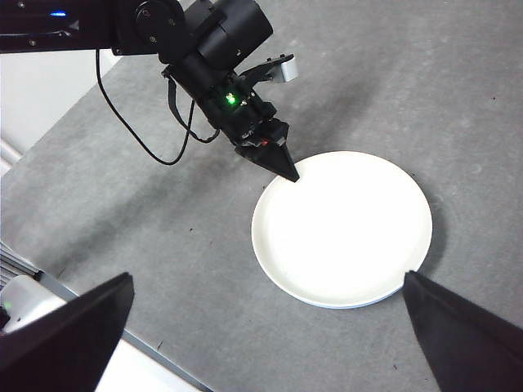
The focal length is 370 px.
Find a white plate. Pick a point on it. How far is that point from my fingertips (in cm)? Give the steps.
Where the fingertips would meet: pixel (271, 283), depth ≈ 12.3 cm
White plate: pixel (340, 234), depth ≈ 45.3 cm
Forward = object depth − fingertip depth = 45.3 − 12.3 = 33.0 cm
Right of the fingertips ≈ 8.8 cm
Down from the fingertips ≈ 2.0 cm
Total distance = √(forward² + right² + down²) = √(33.0² + 8.8² + 2.0²) = 34.2 cm
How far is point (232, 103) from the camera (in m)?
0.407
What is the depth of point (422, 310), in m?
0.108
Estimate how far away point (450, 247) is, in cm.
41.2
